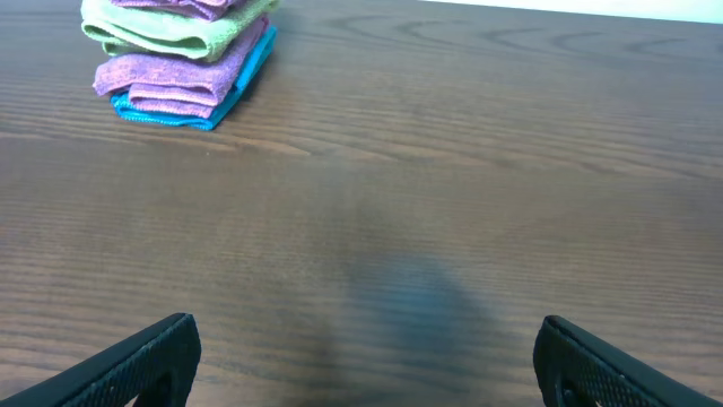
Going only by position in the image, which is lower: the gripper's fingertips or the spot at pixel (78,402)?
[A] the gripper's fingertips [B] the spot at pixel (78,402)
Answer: B
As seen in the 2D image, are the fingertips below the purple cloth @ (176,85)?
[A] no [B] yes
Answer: B
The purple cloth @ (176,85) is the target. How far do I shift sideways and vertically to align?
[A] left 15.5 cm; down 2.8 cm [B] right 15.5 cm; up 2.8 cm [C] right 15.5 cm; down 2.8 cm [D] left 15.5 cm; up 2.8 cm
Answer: D
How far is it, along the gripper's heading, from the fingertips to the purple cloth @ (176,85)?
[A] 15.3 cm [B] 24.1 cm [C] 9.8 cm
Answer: B
